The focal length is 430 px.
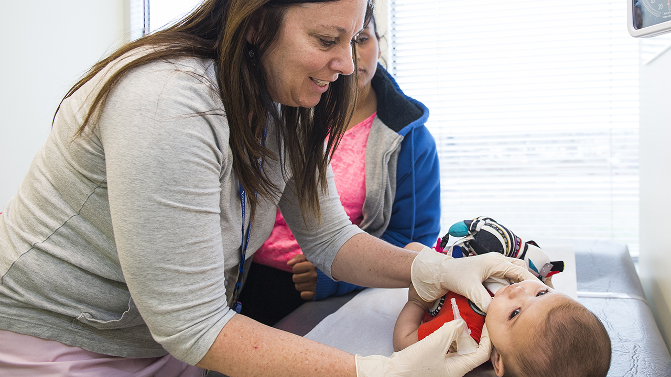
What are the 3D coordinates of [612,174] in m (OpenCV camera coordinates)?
(1.65, -0.08, 2.54)

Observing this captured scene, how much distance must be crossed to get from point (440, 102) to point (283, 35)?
211cm

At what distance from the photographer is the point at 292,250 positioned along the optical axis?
165 centimetres

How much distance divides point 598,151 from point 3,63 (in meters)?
3.30

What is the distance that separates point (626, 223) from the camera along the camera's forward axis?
255 centimetres

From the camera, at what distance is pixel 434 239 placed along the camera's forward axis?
6.07 ft

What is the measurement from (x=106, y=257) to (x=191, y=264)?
22 cm

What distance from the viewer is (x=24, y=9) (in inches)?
88.7

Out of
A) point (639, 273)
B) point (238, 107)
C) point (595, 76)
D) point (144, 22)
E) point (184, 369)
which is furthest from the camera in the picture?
point (144, 22)

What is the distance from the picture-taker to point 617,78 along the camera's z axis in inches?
96.7

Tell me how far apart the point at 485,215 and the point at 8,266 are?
260 centimetres

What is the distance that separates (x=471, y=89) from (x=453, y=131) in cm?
28

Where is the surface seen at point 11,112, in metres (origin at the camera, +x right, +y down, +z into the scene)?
(-1.71, -0.40, 2.25)

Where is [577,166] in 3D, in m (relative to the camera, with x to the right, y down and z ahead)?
(1.46, -0.13, 2.58)

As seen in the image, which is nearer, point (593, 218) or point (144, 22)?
point (593, 218)

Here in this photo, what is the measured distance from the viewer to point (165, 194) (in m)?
0.67

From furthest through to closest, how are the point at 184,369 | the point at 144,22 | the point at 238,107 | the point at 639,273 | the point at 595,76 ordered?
the point at 144,22
the point at 595,76
the point at 639,273
the point at 184,369
the point at 238,107

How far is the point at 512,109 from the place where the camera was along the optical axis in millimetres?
2627

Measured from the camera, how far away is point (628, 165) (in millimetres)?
2512

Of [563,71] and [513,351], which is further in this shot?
[563,71]

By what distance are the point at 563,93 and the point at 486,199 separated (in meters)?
0.77

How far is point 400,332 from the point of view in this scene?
111 cm

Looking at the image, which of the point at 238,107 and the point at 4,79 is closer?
the point at 238,107
